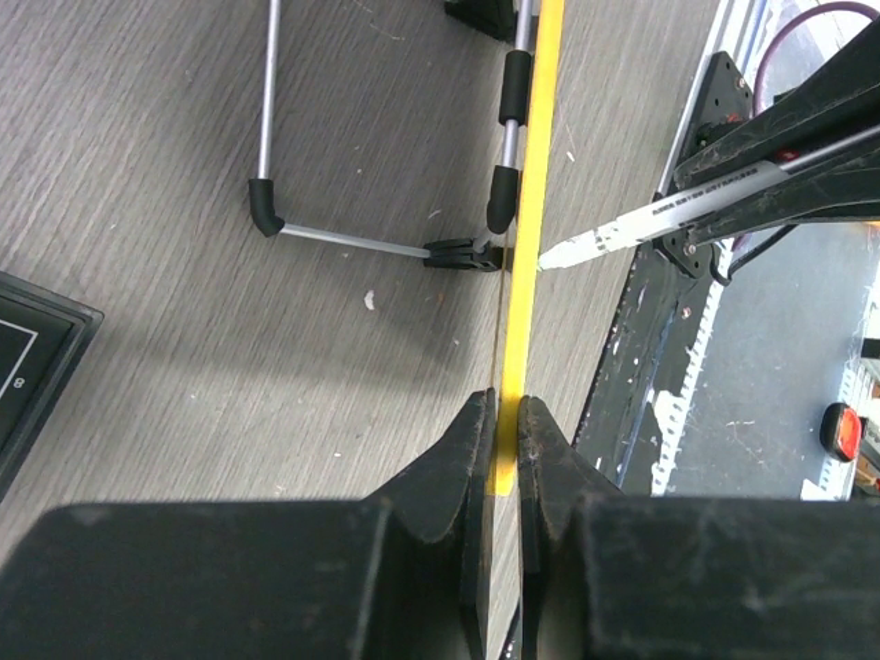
the white marker at x=712, y=195 forward offset from the gripper tips along the tool axis:
5 centimetres
the white marker at x=712, y=195 horizontal side vs hand:
right
